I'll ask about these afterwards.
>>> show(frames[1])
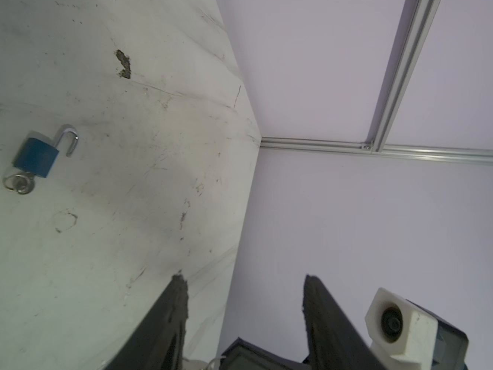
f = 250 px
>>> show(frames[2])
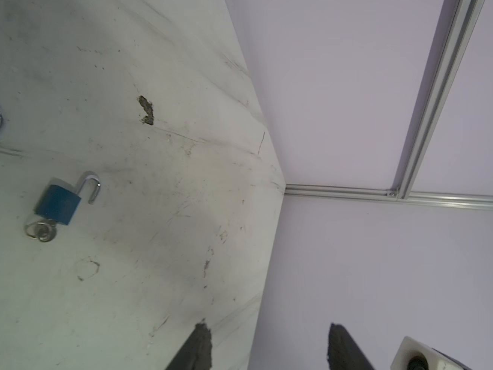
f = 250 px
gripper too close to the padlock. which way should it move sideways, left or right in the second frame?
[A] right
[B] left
[A] right

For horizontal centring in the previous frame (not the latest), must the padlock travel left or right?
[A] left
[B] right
[B] right

